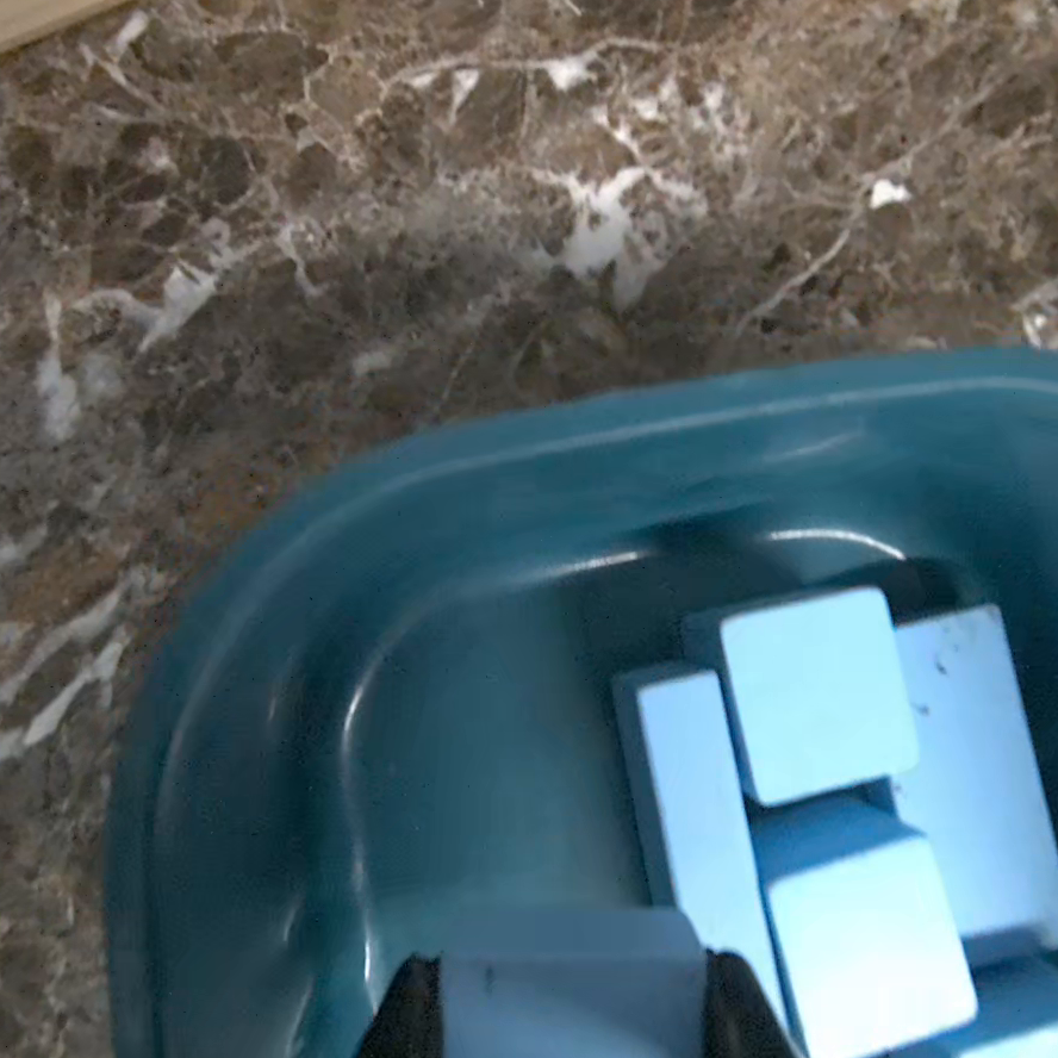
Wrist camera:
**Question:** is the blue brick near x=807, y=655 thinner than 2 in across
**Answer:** yes

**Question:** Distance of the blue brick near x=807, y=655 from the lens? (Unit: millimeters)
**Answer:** 135 mm

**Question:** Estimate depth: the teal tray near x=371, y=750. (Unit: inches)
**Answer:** 6.1 in

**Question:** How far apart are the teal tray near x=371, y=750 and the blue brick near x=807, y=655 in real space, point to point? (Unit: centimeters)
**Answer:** 8.3 cm

